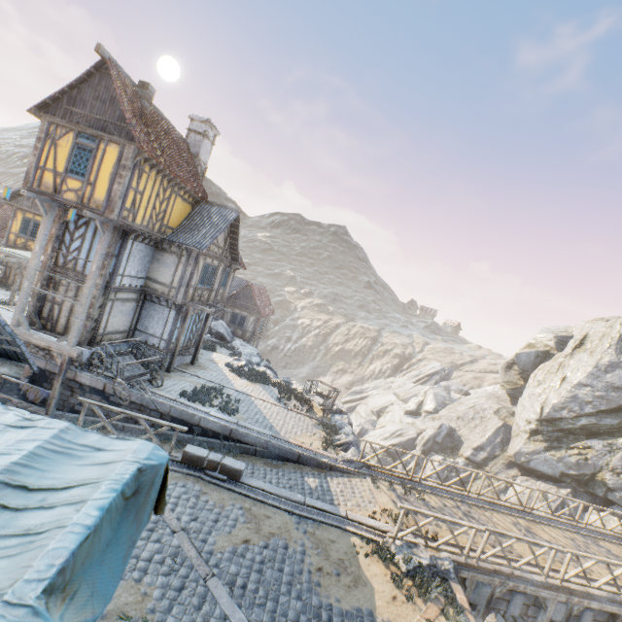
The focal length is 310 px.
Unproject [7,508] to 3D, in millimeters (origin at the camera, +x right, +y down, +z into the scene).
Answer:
(-3546, 2309, 3631)

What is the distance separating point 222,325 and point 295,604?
24647 millimetres

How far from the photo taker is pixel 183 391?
15.3 metres

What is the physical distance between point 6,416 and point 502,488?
107 ft

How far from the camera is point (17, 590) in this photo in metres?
2.80

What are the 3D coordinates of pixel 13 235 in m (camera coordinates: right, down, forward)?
(-22.12, -5.59, 23.09)

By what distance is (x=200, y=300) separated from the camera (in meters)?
18.6

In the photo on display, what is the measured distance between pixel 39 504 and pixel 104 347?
13.3 m

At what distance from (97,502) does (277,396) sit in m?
15.9

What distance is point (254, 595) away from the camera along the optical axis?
6.75m

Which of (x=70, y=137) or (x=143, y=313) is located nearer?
(x=70, y=137)

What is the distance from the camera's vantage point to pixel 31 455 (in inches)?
173

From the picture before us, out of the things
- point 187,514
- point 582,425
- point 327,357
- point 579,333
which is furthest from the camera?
point 327,357

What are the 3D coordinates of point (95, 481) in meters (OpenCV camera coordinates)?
(-3.00, 2.38, 4.34)

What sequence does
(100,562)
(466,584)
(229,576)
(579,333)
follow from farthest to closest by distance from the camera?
(579,333) → (466,584) → (229,576) → (100,562)

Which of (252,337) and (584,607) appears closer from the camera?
(584,607)

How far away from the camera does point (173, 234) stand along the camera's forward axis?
16.6 metres

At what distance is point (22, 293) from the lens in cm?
1373

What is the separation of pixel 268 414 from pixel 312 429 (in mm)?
2424

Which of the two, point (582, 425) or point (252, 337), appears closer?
point (582, 425)

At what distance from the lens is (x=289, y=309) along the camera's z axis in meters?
74.6

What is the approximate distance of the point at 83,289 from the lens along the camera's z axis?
1459 cm

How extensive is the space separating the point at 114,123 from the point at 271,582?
16343 millimetres
